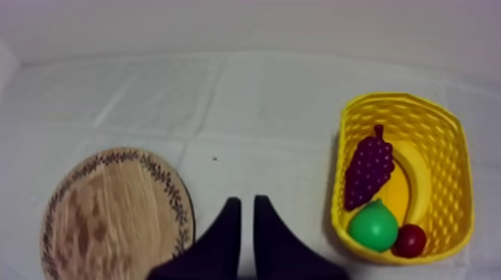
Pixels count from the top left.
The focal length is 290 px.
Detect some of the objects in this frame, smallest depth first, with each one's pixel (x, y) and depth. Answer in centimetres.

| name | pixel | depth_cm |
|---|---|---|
| green round fruit | [374, 227] | 28.2 |
| red round fruit | [411, 242] | 28.9 |
| yellow basket | [448, 223] | 31.0 |
| purple grape bunch | [371, 165] | 36.7 |
| yellow banana | [414, 164] | 38.0 |
| round wooden board | [121, 213] | 41.3 |

